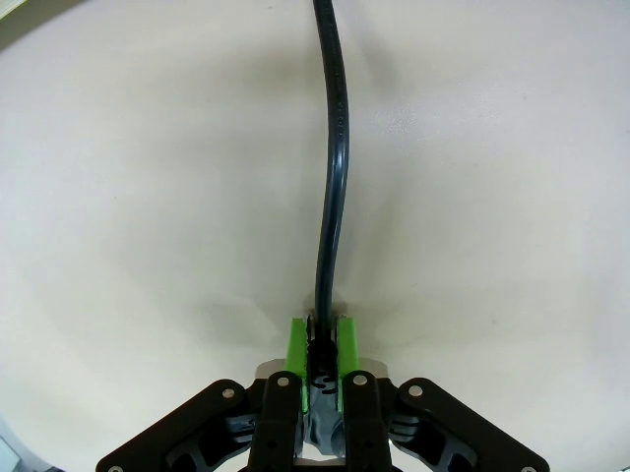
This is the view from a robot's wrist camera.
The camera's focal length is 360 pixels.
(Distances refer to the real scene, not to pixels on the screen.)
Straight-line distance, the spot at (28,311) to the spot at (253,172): 7 in.
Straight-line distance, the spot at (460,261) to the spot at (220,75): 5 in.
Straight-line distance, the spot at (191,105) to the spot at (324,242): 3 in.
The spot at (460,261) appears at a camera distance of 6 in.
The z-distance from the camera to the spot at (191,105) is 5 in.
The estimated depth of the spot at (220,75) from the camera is 5 in.
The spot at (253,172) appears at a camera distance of 5 in.
